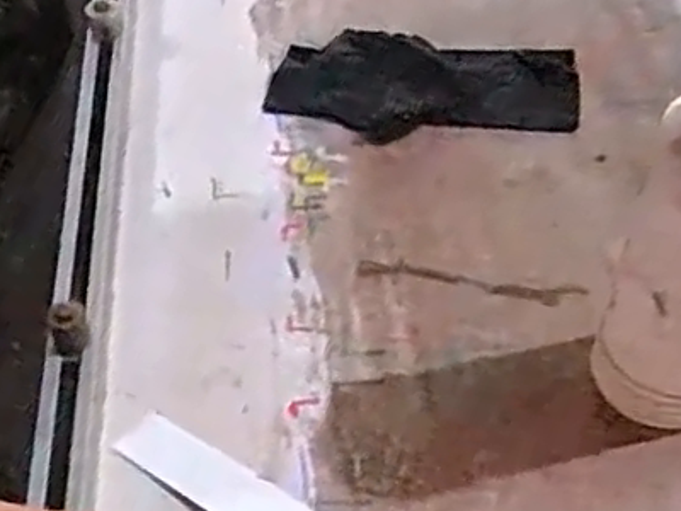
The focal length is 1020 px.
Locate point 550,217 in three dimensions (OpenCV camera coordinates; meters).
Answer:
(0.154, -0.028, 0.785)

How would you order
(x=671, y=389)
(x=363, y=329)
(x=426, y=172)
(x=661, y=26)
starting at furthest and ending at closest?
1. (x=661, y=26)
2. (x=426, y=172)
3. (x=363, y=329)
4. (x=671, y=389)

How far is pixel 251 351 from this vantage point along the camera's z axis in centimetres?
69.9

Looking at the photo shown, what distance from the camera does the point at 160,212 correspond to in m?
0.800

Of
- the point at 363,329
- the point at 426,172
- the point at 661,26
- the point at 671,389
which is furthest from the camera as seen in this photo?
the point at 661,26

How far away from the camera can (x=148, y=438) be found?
26.04 inches

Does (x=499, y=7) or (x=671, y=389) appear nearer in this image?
(x=671, y=389)

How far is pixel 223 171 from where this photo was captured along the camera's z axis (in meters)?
0.821

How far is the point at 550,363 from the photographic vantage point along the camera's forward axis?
690 mm

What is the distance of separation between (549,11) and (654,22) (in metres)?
0.093

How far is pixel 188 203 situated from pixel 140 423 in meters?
0.208

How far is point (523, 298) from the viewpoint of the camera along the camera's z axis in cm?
73.1

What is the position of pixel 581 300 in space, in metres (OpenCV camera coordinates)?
(0.166, 0.032, 0.738)

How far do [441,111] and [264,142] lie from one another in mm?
149

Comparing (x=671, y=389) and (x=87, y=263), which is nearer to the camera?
(x=671, y=389)

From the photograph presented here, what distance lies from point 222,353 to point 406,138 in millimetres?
257

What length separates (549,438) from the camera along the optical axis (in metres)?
0.658

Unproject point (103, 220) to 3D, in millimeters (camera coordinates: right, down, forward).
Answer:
(-178, -26, 752)

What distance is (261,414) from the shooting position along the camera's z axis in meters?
0.663

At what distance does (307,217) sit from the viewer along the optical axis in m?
0.793

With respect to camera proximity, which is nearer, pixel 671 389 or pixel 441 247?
pixel 671 389

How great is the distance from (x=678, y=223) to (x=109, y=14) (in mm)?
568

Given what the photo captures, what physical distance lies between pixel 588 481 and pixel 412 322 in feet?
0.515
